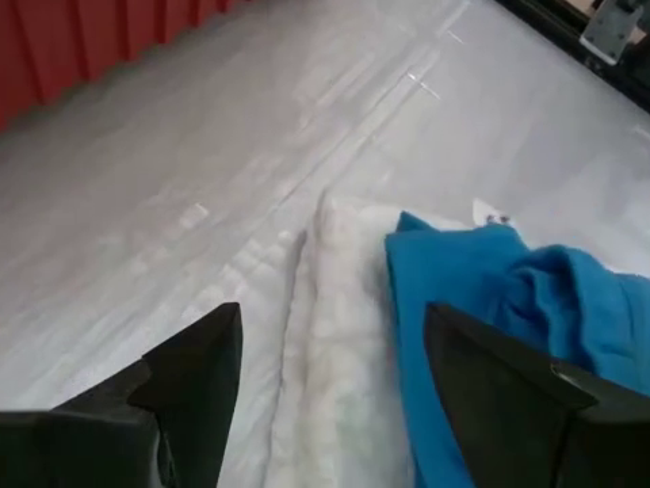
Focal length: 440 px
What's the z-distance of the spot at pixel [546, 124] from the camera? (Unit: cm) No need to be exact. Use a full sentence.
Looking through the camera, the spot at pixel [546, 124] is about 46 centimetres away.
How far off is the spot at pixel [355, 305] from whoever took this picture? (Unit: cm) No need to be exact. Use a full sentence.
The distance from the camera to the spot at pixel [355, 305] is 27 centimetres.
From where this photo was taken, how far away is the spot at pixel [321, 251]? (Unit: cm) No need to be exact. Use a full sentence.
The z-distance from the camera to the spot at pixel [321, 251] is 29 centimetres.
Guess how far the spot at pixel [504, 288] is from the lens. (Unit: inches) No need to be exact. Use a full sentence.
The distance between the lens and the spot at pixel [504, 288] is 9 inches.
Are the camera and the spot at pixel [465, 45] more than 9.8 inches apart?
yes
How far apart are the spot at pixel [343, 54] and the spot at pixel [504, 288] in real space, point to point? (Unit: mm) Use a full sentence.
The estimated distance from the spot at pixel [504, 288] to the spot at pixel [343, 54] is 272 millimetres.
